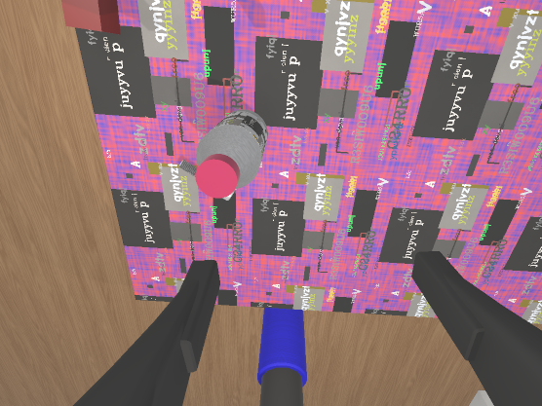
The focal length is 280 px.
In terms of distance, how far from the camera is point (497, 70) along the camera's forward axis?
11.05 inches

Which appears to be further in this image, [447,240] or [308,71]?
[447,240]

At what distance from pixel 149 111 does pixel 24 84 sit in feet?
4.138

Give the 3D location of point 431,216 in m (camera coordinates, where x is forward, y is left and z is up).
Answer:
(0.364, -0.215, -0.018)

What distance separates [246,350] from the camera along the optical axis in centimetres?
185.6

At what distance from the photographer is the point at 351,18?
269 mm

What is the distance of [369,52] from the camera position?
0.923 feet

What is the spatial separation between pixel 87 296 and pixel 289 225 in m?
1.791

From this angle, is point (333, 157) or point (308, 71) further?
point (333, 157)

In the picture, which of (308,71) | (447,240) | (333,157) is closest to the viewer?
(308,71)

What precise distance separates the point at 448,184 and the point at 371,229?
111 millimetres

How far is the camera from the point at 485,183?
33.8 centimetres

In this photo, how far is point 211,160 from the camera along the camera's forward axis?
7.70 inches

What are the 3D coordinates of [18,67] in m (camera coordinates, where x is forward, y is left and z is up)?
(1.144, 0.995, 0.537)

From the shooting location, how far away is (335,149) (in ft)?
1.084

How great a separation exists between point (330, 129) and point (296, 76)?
70 mm

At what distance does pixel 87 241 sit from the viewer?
1.522 metres
